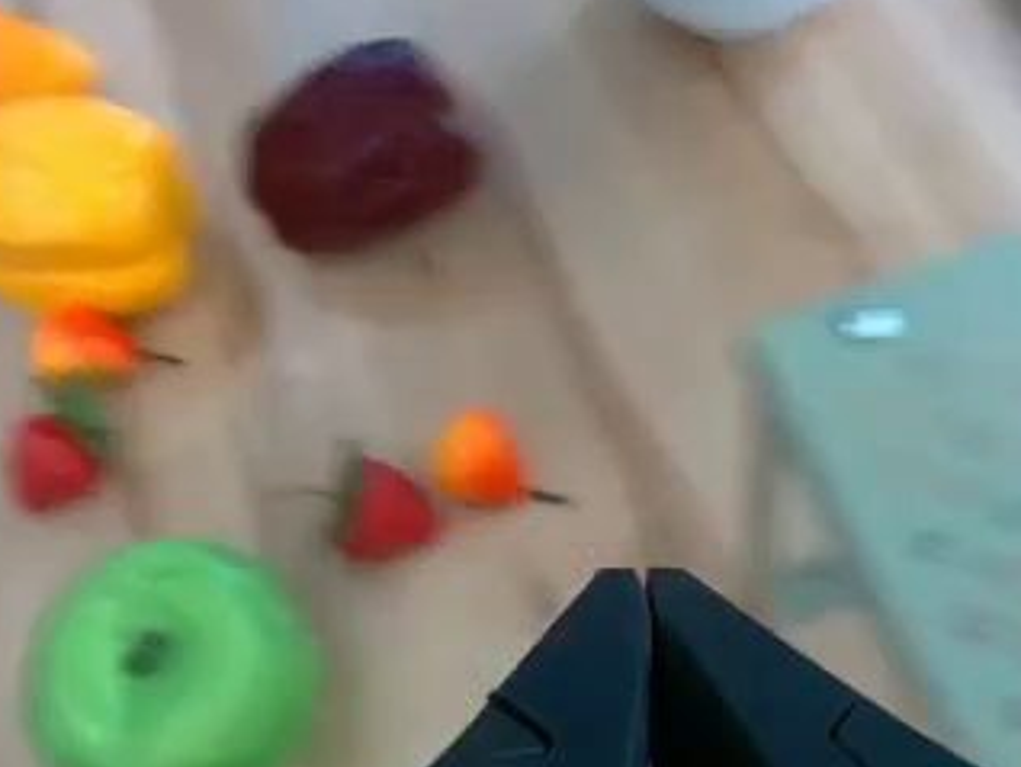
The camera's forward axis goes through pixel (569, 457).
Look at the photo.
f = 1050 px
With the camera at the origin and axes x right, y down, z forward, what are the coordinates of the green apple in inches? -> (-3.9, 2.2, 10.5)
